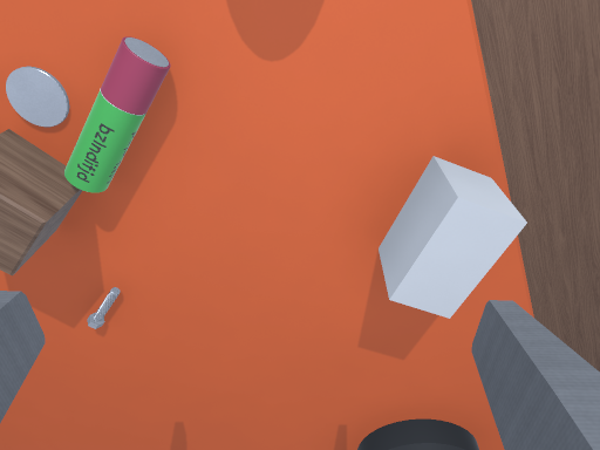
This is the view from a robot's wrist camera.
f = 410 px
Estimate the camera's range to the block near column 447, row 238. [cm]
15.8 cm.
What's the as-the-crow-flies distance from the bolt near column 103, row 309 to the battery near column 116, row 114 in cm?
12.3 cm.
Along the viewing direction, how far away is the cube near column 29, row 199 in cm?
16.3 cm.
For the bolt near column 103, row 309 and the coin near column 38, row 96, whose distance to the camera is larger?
The bolt.
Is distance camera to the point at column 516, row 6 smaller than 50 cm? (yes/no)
No.
